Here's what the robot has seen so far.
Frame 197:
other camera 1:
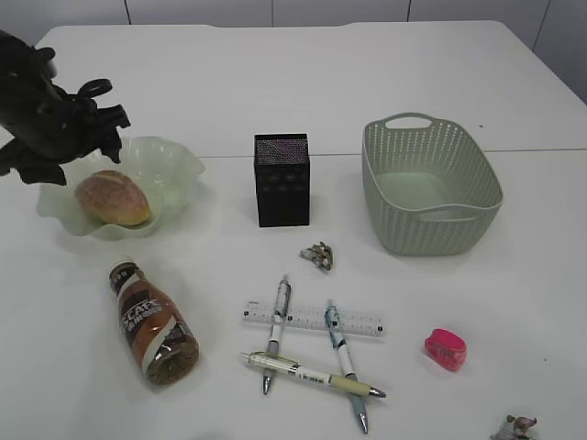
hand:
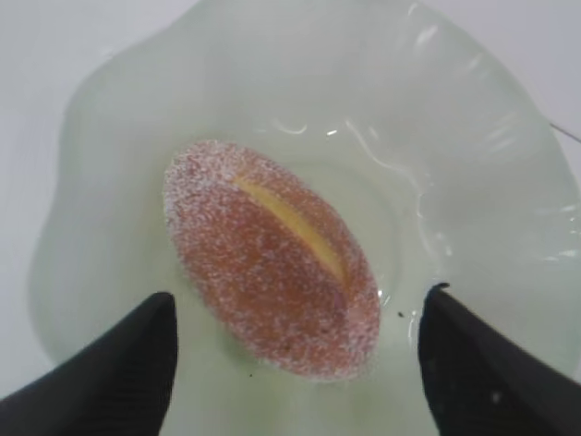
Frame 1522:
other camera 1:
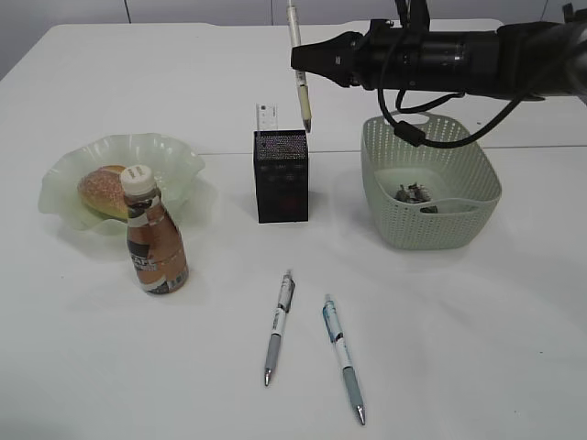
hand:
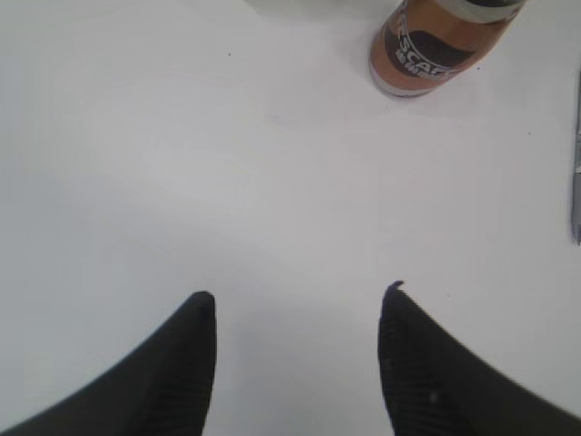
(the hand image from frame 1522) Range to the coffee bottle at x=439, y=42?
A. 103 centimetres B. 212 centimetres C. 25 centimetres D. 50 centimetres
C. 25 centimetres
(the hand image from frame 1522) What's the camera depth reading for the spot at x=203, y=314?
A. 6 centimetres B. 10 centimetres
B. 10 centimetres
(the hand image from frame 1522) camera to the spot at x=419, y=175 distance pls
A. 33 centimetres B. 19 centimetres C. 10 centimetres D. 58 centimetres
A. 33 centimetres
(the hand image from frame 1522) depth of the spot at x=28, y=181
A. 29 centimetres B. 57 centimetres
A. 29 centimetres
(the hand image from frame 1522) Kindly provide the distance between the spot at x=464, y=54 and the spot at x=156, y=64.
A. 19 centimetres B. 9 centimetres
A. 19 centimetres
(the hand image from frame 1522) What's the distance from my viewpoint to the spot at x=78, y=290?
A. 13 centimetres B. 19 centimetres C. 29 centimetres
C. 29 centimetres
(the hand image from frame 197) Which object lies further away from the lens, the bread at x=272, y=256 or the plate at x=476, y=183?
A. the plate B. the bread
A. the plate
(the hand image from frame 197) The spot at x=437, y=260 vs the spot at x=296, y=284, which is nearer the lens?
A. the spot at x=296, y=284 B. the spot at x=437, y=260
A. the spot at x=296, y=284
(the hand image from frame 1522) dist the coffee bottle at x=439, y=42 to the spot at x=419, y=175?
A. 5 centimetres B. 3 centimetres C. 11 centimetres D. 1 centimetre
C. 11 centimetres
